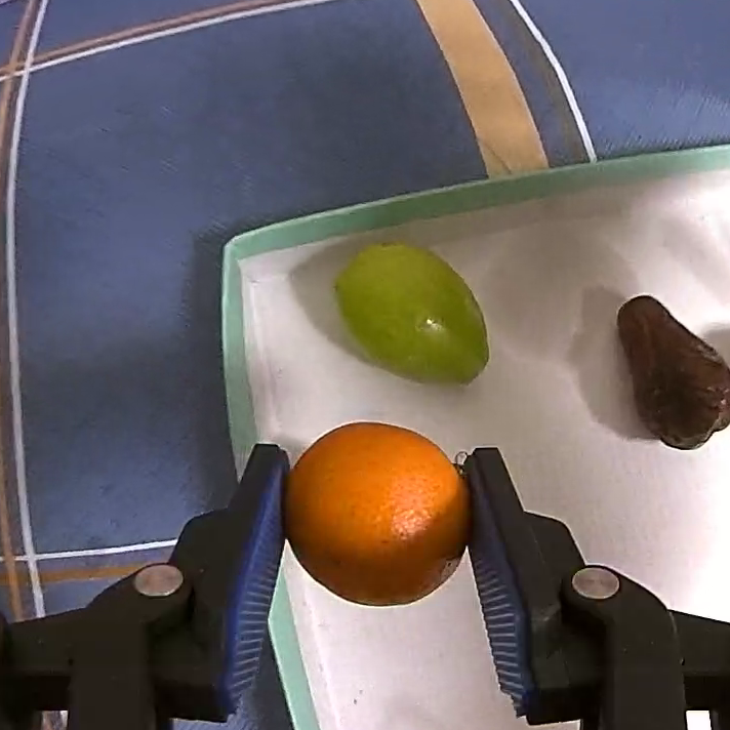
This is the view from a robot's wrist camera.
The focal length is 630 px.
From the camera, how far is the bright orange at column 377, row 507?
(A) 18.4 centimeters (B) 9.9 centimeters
B
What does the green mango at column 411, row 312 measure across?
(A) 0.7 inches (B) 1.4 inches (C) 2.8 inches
B
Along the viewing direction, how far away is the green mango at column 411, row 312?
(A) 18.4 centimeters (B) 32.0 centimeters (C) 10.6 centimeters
A
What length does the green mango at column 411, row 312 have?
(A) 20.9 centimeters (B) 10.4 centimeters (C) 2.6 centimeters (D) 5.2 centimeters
D
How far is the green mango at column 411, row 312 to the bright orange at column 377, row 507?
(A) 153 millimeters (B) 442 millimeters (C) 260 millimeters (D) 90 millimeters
D
